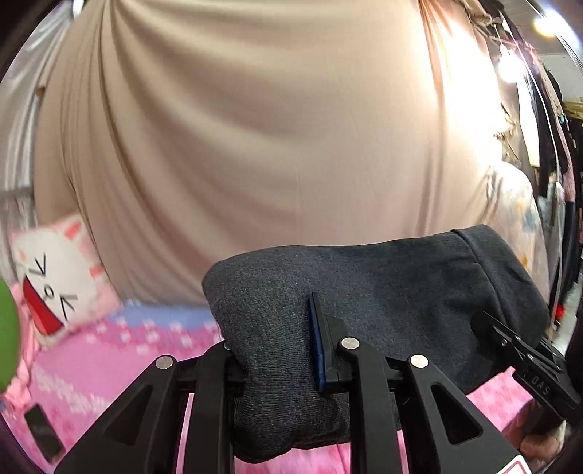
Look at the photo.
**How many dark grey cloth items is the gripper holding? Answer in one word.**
One

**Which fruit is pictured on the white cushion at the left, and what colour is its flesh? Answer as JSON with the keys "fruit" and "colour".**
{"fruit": "watermelon", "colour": "red"}

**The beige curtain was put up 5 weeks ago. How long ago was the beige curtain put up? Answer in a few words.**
5 weeks ago

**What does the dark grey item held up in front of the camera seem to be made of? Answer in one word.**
Fabric

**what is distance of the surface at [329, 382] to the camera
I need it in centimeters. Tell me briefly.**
Roughly 6.6 cm.

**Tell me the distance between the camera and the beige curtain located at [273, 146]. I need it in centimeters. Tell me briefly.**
Roughly 45.4 cm.

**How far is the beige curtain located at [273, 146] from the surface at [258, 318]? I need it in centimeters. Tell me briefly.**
Looks like 43.6 cm.

